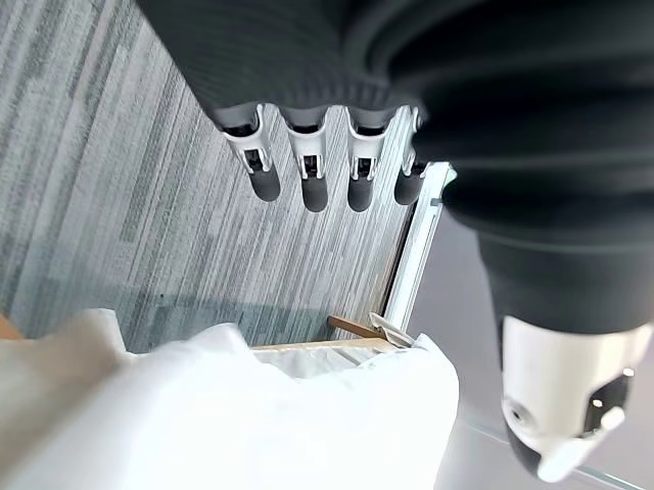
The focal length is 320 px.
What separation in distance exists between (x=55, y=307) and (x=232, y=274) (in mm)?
367

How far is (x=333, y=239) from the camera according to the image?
1176 mm

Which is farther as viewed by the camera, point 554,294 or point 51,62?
point 51,62

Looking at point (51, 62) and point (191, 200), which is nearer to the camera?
point (51, 62)

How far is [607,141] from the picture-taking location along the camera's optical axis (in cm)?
4.6

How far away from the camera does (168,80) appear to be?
63.0 centimetres

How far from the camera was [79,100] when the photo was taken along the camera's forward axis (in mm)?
531

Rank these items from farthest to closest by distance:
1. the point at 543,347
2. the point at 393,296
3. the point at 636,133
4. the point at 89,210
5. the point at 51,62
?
the point at 393,296 > the point at 89,210 > the point at 51,62 > the point at 543,347 > the point at 636,133

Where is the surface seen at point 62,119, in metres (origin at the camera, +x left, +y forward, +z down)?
(0.439, 0.520, -0.233)

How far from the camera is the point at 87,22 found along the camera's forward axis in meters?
0.512

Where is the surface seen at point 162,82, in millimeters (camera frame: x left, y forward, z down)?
(331, 625, -353)

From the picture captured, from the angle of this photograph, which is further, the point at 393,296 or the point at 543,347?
the point at 393,296

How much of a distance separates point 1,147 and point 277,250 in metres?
0.606

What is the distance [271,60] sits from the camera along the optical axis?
0.214 ft

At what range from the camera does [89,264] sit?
1.947 feet

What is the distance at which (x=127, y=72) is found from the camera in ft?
1.885

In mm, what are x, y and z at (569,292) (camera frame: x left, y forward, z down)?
(-44, 60, 5)

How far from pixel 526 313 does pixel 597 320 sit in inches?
0.46

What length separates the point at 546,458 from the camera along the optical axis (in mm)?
79

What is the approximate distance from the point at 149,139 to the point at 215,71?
67.9 cm

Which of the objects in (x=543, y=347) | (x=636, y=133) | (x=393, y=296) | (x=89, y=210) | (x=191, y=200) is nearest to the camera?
(x=636, y=133)

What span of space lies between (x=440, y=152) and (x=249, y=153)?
0.099 metres

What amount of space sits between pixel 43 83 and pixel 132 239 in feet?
0.920
